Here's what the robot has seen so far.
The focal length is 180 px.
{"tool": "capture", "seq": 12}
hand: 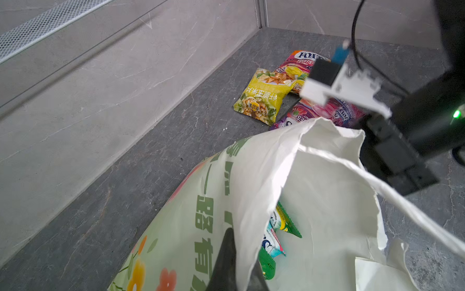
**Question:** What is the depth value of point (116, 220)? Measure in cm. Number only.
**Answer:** 40.9

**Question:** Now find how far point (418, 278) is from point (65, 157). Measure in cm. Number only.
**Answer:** 71.0

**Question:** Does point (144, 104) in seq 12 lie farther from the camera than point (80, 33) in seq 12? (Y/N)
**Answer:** Y

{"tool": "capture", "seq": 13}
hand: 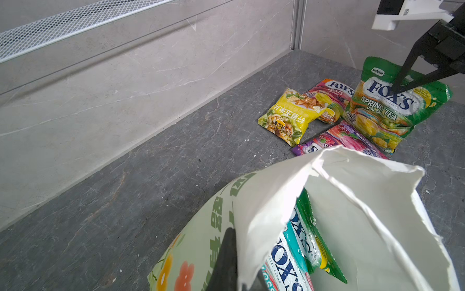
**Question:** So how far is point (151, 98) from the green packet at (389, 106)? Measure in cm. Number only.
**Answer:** 56.2

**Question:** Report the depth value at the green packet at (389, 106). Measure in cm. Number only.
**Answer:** 32.1

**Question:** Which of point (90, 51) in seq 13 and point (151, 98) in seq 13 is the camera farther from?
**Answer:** point (151, 98) in seq 13

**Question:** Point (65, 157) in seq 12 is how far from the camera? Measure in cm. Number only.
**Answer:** 45.0

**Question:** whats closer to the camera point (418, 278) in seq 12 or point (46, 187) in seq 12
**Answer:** point (418, 278) in seq 12

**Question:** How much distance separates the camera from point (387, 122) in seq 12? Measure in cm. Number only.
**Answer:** 14.7

